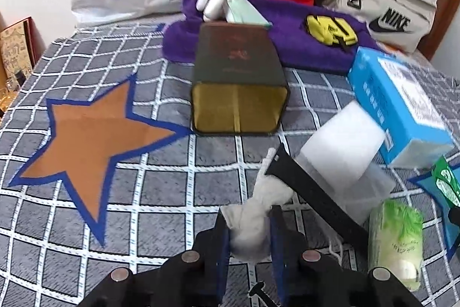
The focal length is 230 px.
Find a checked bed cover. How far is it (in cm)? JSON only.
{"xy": [64, 231], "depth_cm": 13.6}
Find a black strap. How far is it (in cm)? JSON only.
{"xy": [313, 193], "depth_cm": 14.5}
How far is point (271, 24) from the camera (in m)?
0.350
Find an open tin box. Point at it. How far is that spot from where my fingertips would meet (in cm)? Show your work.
Where the fingertips would meet: pixel (248, 213), depth: about 13.1 cm
Open tin box: pixel (240, 88), depth: about 17.2 cm
Ahead = object depth - fingertip depth = 17.2 - 13.1 = 4.1 cm
Right of the fingertips: about -0.7 cm
Down from the fingertips: about -8.5 cm
Distance = sqrt(ahead^2 + right^2 + down^2) = sqrt(4.1^2 + (-0.7)^2 + (-8.5)^2) = 9.5 cm
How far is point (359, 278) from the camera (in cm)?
6.6
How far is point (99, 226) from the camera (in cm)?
14.6
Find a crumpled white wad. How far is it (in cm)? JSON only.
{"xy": [253, 223], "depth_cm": 11.2}
